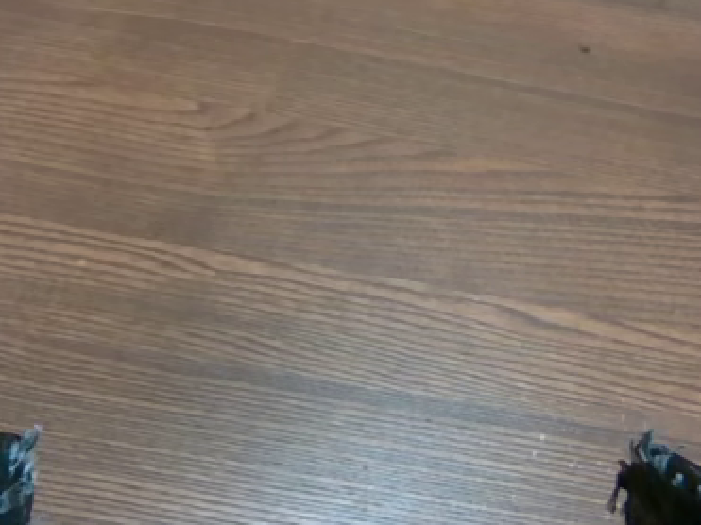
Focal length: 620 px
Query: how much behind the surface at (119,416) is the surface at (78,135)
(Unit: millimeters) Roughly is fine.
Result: 95 mm
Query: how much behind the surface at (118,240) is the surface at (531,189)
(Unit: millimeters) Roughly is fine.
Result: 83 mm
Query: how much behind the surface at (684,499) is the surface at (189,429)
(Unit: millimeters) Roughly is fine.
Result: 226 mm
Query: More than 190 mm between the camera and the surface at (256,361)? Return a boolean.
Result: True
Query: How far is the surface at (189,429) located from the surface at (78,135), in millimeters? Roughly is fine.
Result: 216 mm
